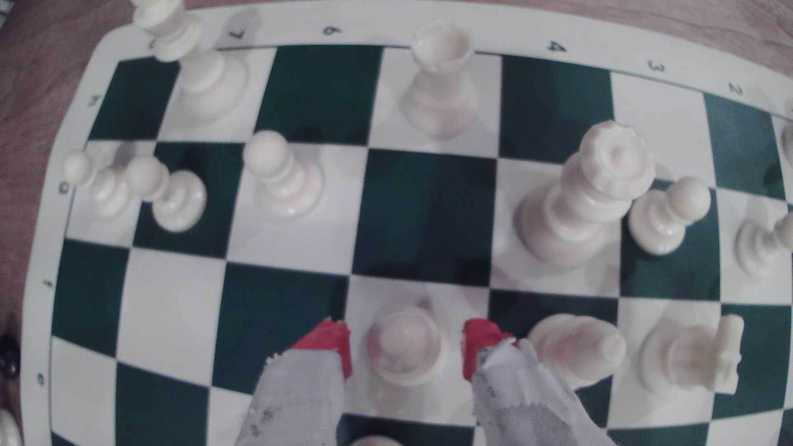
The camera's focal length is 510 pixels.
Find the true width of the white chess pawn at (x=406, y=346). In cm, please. 2.0 cm
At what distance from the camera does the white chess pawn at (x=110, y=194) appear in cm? 13.7 cm
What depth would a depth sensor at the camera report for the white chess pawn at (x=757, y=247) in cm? 12.4 cm
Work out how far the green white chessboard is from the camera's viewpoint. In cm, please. 13.3 cm
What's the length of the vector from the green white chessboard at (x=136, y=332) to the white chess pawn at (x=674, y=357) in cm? 15.4 cm
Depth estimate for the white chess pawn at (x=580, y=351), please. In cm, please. 9.4 cm
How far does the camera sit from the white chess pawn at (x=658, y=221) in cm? 12.7 cm
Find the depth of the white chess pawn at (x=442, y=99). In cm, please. 13.2 cm
